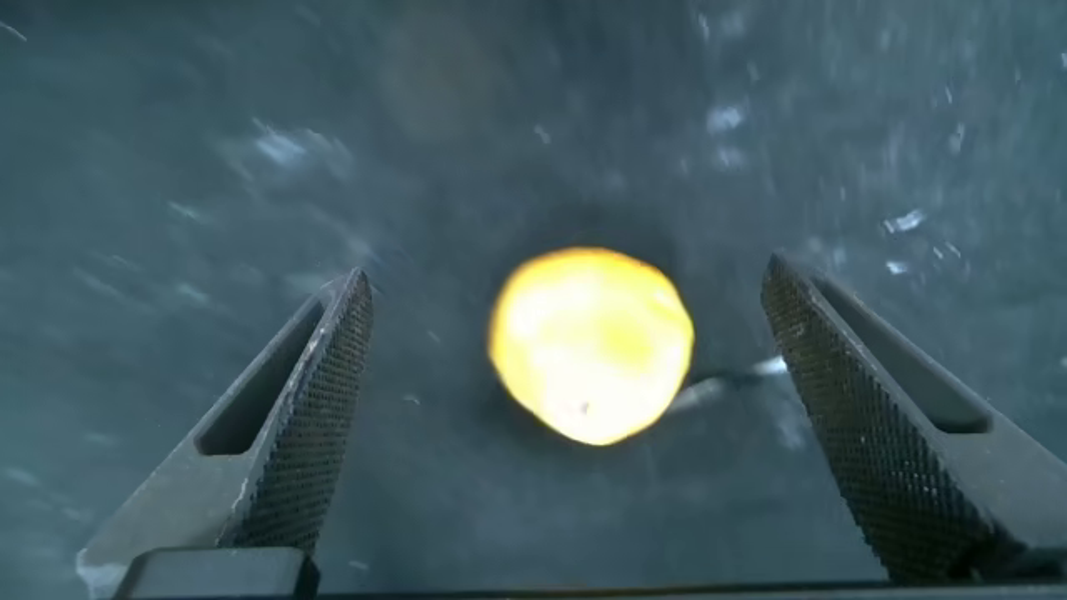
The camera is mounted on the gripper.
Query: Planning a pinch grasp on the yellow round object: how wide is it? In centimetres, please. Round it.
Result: Around 7 cm.
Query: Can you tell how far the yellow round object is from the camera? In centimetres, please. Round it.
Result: Around 16 cm.
